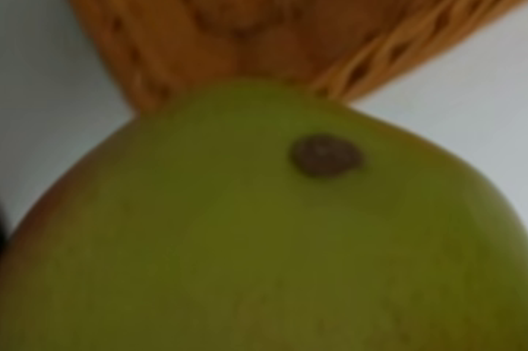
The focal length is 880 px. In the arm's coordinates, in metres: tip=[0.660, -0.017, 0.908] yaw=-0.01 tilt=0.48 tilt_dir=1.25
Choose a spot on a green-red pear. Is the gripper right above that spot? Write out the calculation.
Green-red pear: pixel (264, 300)
Spot straight below the gripper: (268, 330)
Offset right in the image ≈ -0.007 m
Offset up in the image ≈ 0.010 m
Image right, in the arm's axes = (cos(yaw), sin(yaw)) = (cos(-0.01), sin(-0.01)) = (1.000, -0.010)
Image up, in the arm's axes = (-sin(yaw), cos(yaw)) = (0.010, 1.000)
Move = offset right * image right + offset up * image up = -0.007 * (1.000, -0.010) + 0.010 * (0.010, 1.000) = (-0.007, 0.010) m
Target = tip + move = (0.660, -0.017) + (-0.007, 0.010) = (0.653, -0.007) m
Distance to move = sqrt((-0.007)^2 + 0.010^2) = 0.012 m
Lined up (within 0.02 m)? 0.012 < 0.02, so yes
